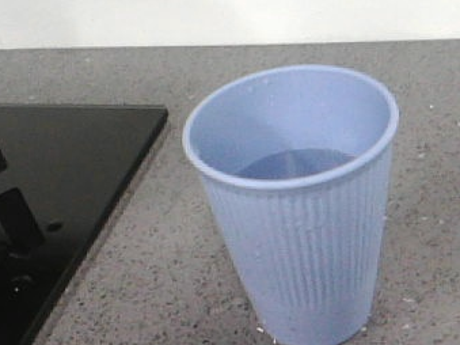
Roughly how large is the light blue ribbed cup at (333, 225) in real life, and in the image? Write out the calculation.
True size ≈ 11.6 cm
Edge pixels: (266, 70), (370, 311)
Size in the image = √((370 - 266)² + (311 - 70)²) = 262 px
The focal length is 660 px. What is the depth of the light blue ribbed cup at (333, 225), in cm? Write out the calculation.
Distance = focal length × true size / size in the image = 660 × 11.6 / 262 = 29.2 cm
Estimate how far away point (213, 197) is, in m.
0.24
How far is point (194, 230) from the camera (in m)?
0.38
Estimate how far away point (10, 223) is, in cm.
39.6
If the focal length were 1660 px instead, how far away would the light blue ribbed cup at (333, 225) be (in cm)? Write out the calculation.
Distance = focal length × true size / size in the image = 1660 × 11.6 / 262 = 73.5 cm
